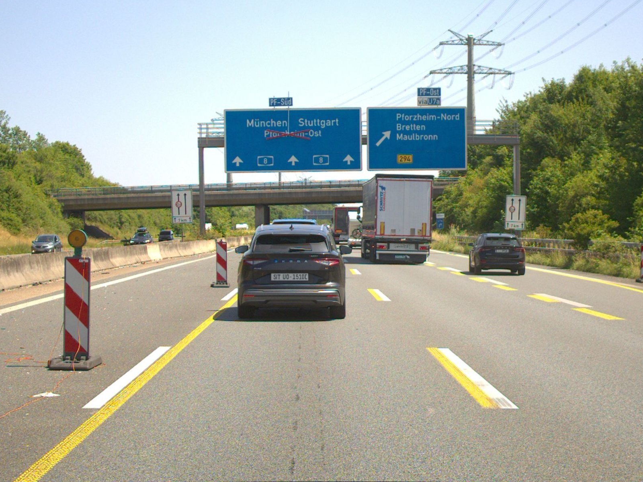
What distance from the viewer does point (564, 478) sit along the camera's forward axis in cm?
845

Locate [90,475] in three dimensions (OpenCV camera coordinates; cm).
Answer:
(-142, 143, 846)

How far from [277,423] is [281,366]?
174 inches

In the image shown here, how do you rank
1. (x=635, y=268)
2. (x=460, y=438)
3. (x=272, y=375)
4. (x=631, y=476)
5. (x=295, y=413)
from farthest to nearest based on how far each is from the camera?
(x=635, y=268), (x=272, y=375), (x=295, y=413), (x=460, y=438), (x=631, y=476)

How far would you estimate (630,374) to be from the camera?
14778 millimetres

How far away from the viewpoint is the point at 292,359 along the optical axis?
15989 millimetres

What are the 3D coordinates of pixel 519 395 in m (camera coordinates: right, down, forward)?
(1.82, 1.41, 12.67)

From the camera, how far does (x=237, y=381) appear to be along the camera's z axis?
44.4 ft

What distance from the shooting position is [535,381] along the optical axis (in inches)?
545

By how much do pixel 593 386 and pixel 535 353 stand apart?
3.62 metres

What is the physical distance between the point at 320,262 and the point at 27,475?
13.7m

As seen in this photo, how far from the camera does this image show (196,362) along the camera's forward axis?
1549 cm

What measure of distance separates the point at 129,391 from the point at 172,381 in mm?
927

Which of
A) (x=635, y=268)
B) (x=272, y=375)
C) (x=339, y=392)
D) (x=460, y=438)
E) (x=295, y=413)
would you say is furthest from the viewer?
(x=635, y=268)

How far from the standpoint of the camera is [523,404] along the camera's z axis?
11935mm

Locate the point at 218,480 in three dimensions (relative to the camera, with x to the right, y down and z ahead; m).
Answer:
(-0.62, 1.43, 8.26)

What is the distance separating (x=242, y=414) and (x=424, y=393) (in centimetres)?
240

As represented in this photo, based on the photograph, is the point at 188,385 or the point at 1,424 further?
the point at 188,385

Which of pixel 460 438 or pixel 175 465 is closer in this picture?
pixel 175 465

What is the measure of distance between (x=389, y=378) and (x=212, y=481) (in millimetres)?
5881

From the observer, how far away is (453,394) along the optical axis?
41.6ft

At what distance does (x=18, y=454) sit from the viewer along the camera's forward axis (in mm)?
9179

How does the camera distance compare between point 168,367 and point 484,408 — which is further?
point 168,367
